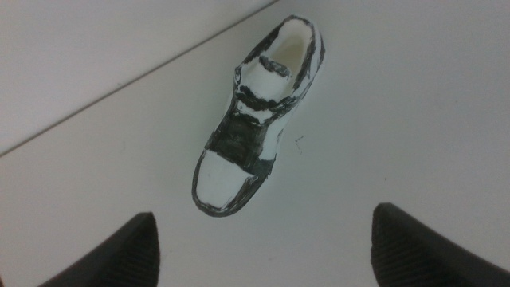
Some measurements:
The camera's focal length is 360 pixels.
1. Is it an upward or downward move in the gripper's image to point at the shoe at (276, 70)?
Up, in the camera frame.
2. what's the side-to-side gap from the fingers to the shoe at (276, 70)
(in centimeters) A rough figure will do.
For the shoe at (276, 70): 1 centimeter to the right.
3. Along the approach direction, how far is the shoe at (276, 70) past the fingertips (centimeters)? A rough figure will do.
About 15 centimeters, forward only.
